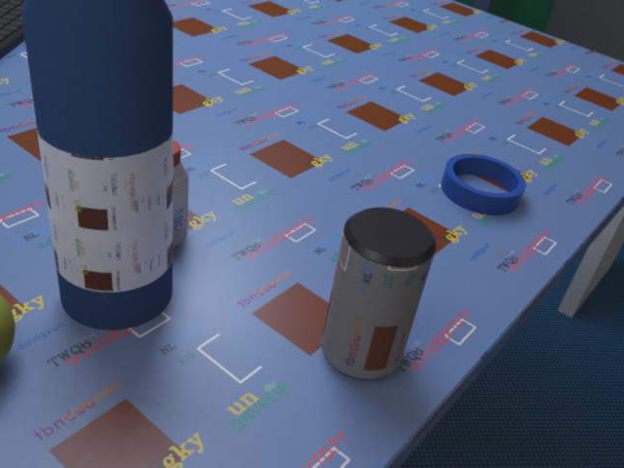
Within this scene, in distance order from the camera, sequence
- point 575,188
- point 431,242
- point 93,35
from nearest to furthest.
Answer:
point 93,35, point 431,242, point 575,188

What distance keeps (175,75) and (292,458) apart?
0.608 metres

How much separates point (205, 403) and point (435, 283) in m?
0.249

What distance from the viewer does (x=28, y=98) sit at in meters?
0.782

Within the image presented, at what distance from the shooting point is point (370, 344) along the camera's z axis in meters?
0.470

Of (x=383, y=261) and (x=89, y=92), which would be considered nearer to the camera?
(x=89, y=92)

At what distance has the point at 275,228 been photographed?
2.098ft

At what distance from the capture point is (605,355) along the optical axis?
1841 mm

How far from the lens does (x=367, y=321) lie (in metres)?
0.458

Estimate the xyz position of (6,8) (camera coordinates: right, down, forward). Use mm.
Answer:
(-444, -328, 955)

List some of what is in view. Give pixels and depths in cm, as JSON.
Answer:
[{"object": "can", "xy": [376, 292], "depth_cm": 44.0}]

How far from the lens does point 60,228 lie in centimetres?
45.8

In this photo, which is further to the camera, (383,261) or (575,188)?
(575,188)

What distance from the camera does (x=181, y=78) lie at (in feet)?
2.899

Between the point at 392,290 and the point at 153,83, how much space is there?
0.205 metres

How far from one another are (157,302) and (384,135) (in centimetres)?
42.2

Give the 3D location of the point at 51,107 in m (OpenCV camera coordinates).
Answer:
(-0.159, -0.077, 0.400)

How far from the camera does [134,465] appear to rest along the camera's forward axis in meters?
0.418
